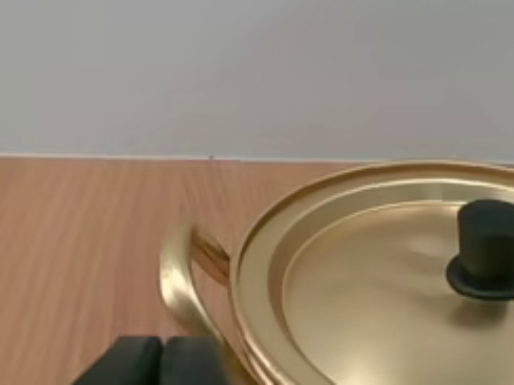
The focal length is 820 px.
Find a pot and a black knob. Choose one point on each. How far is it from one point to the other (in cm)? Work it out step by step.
Pot: at (489, 358), depth ~ 24.2 cm
Black knob: at (489, 272), depth ~ 26.3 cm
Difference across the image ~ 2.4 cm
Depth difference = 26.3 - 24.2 = 2.1 cm
Straight-line distance = sqrt(difference across the image**2 + depth difference**2) = sqrt(2.4**2 + 2.1**2) = 3.2 cm
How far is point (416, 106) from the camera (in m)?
0.50
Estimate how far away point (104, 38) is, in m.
0.47
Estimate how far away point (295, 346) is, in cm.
25.2
